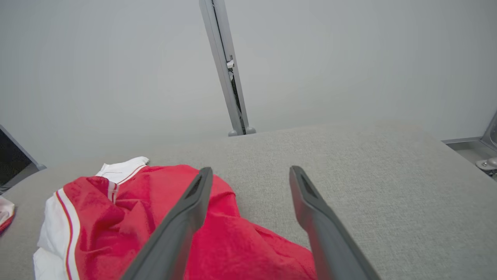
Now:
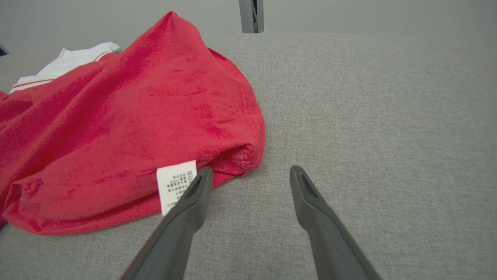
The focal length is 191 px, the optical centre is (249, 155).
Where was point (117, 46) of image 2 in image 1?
[147, 159]
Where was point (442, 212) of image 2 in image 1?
[383, 244]
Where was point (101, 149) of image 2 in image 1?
hidden
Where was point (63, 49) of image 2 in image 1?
[104, 164]
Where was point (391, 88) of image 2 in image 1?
[338, 164]
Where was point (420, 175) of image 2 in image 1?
[364, 222]
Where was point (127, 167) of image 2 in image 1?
hidden
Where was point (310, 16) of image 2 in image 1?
[281, 111]
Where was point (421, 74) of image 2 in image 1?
[358, 150]
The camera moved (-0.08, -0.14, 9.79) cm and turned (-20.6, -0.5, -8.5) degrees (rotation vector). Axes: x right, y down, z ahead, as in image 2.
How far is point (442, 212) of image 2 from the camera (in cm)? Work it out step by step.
In image 1: (383, 244)
Lens distortion: too large to triangulate
Depth by eye ≈ 13.3 cm
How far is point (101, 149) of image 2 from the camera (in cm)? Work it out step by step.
In image 1: hidden, so can't triangulate
Depth by eye ≈ 14.6 cm
